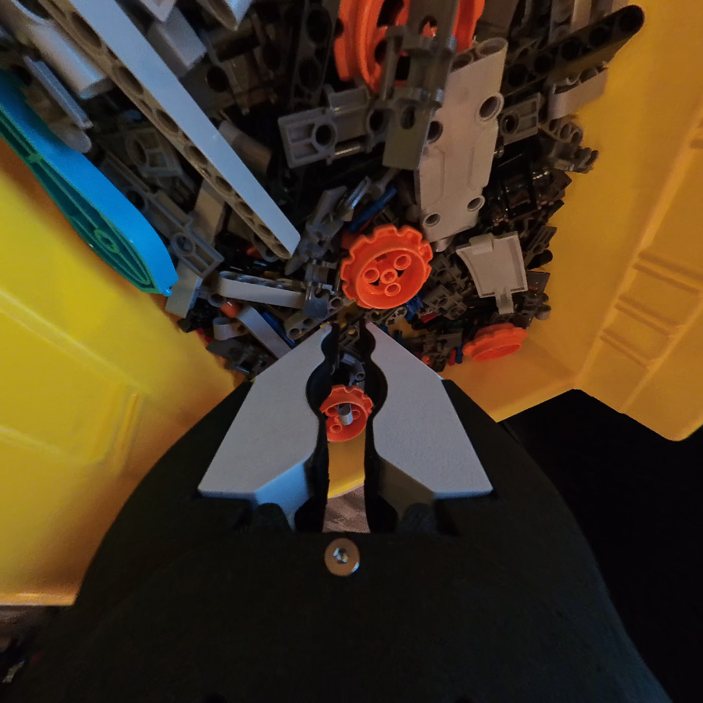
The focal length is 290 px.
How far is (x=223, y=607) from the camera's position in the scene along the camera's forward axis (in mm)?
45

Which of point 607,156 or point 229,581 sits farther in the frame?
point 607,156

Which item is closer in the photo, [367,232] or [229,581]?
[229,581]

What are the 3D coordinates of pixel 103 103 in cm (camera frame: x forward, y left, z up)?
(7.1, 5.9, 5.9)

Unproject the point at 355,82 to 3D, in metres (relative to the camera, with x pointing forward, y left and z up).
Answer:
(0.076, -0.001, 0.070)

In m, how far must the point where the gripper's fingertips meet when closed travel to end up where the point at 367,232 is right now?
0.052

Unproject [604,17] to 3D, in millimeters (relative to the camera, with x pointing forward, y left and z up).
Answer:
(86, -74, 97)

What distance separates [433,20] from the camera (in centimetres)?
6.6

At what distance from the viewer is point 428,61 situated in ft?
0.224

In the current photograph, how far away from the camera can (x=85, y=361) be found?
0.263 ft

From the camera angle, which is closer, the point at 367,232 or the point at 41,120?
the point at 41,120

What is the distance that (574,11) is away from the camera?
8.4 cm

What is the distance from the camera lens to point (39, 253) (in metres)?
0.078

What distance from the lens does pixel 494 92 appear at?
83 millimetres

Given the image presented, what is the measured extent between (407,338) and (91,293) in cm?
14.6

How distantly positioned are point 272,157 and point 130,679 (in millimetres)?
111

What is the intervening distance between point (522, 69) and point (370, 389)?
0.369 feet

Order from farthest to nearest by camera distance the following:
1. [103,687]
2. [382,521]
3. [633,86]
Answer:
[382,521] > [633,86] > [103,687]

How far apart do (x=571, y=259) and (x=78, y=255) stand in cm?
20.7

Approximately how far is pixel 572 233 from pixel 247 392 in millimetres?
166

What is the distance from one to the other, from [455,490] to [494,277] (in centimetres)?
11.3

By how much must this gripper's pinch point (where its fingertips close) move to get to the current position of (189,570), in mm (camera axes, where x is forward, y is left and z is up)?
(-104, 26, -50)

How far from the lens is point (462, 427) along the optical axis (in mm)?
79

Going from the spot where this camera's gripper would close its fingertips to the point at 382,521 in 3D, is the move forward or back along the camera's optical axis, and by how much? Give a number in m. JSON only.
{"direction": "forward", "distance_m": 0.126}

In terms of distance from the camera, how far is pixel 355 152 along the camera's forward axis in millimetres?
86

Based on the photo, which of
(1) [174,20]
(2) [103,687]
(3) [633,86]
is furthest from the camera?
(3) [633,86]

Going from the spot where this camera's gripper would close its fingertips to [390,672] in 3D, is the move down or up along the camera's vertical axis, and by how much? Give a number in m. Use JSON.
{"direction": "down", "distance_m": 0.057}
